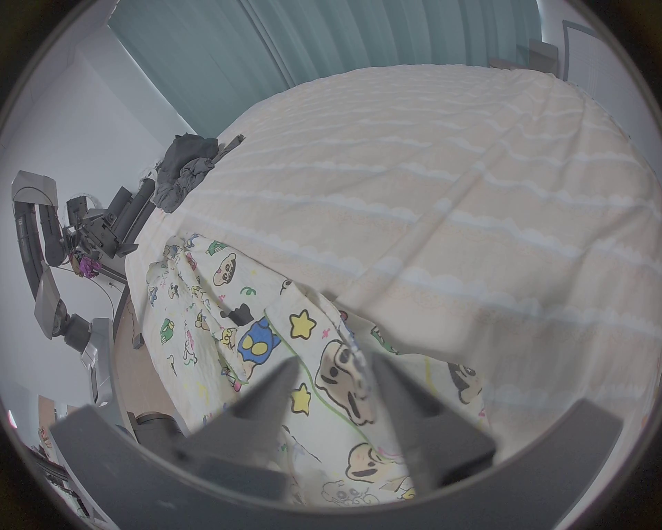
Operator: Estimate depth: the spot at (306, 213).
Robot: 0.233 m
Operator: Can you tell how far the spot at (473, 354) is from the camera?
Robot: 0.107 m
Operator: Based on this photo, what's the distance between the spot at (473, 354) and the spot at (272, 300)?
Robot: 0.197 m
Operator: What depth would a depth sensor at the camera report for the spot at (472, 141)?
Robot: 0.186 m
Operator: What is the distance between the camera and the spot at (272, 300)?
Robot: 0.190 m
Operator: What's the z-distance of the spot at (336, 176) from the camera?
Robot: 0.247 m
